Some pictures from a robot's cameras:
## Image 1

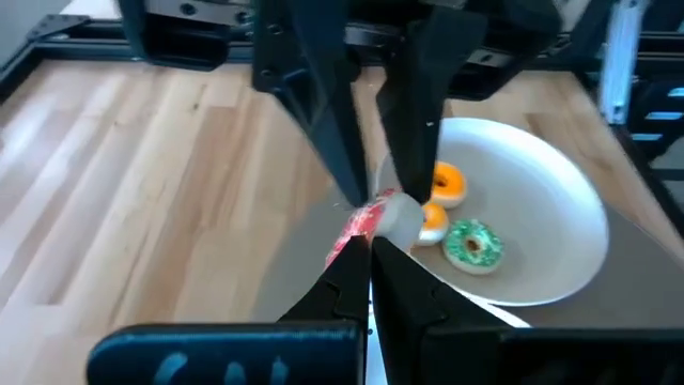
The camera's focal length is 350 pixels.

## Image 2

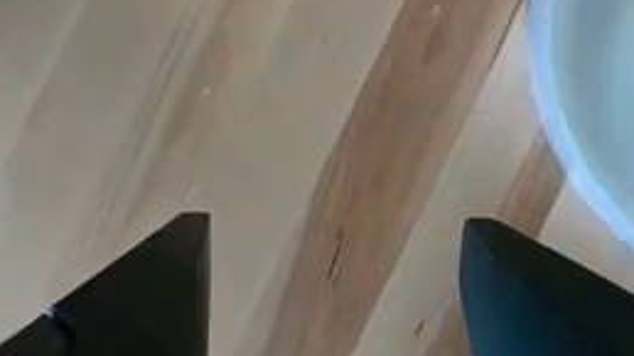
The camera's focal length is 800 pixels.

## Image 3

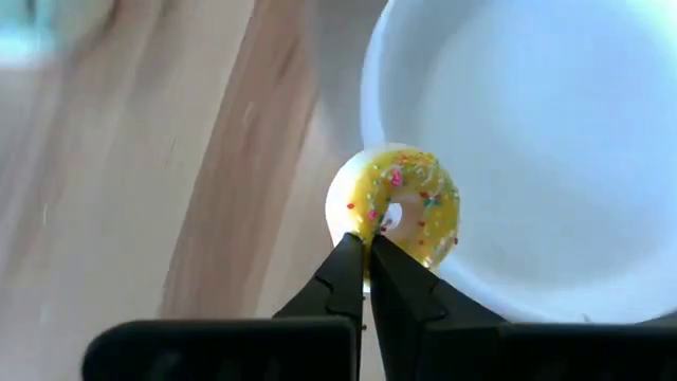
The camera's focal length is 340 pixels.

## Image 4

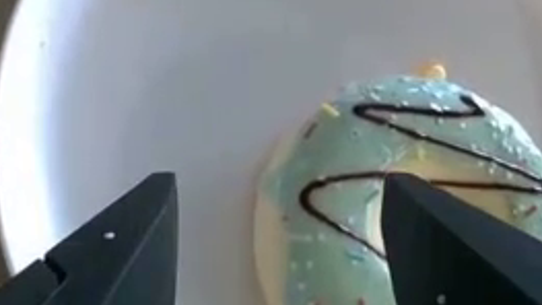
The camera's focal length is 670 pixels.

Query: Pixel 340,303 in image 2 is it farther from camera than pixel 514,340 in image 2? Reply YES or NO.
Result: YES.
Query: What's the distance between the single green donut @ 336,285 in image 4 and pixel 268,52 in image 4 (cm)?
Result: Roughly 7.0 cm.
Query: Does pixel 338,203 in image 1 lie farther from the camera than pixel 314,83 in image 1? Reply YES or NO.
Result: YES.
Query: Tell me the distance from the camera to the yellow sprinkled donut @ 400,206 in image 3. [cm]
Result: 11.1 cm.
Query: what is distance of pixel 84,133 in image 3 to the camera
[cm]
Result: 16.0 cm.
